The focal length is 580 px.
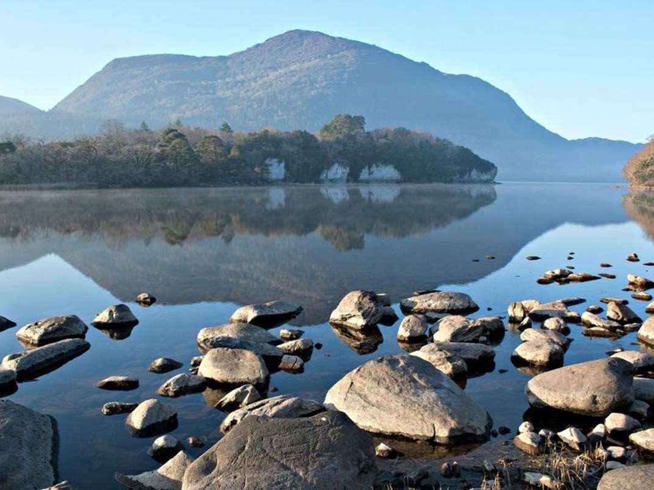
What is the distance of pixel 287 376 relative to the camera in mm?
11968

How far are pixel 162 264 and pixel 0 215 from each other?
93.3ft

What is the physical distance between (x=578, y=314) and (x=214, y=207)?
42669mm

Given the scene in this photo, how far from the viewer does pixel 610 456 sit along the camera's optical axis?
8.28 meters

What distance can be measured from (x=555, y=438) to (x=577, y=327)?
7.35 metres

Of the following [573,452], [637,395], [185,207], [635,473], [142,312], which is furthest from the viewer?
[185,207]

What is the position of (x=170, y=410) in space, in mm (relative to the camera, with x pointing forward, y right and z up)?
(9783, -2656, -2806)

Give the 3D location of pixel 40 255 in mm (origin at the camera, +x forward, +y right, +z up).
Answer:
(28186, -14086, -499)

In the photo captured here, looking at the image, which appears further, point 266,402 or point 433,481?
point 266,402

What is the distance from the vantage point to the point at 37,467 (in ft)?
25.5

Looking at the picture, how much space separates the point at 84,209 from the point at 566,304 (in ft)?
149

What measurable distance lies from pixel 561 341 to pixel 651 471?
24.1ft

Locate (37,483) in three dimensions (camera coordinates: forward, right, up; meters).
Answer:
(7.49, -3.78, -3.12)

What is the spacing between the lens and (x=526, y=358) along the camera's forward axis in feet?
42.2

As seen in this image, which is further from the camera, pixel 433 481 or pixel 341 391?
pixel 341 391

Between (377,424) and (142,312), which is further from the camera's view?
(142,312)

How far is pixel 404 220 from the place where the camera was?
1767 inches

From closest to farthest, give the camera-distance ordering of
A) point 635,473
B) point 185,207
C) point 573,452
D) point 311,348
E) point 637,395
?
point 635,473, point 573,452, point 637,395, point 311,348, point 185,207

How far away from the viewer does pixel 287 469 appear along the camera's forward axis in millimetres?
6624

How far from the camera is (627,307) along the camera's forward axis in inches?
644

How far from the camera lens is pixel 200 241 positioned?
107ft

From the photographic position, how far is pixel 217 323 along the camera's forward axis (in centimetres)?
1638

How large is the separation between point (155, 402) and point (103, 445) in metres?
1.07
